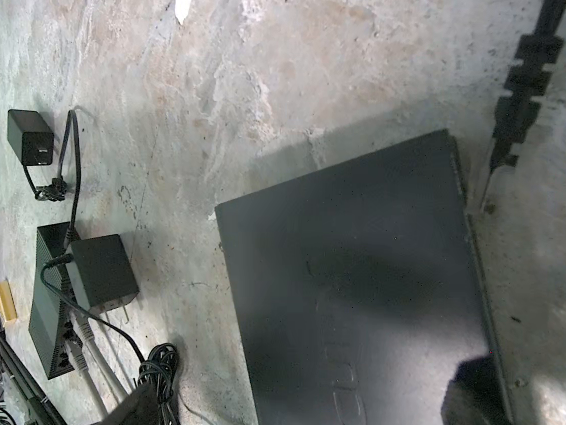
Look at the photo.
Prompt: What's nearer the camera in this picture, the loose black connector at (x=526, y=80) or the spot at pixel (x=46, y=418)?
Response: the loose black connector at (x=526, y=80)

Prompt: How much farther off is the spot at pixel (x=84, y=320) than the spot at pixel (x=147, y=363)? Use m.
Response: 0.080m

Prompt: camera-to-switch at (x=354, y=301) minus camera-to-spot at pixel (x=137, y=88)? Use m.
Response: -0.122m

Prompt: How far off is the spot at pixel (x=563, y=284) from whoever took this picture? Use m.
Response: 0.094m

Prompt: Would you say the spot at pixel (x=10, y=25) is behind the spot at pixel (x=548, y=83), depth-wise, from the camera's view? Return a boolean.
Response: true

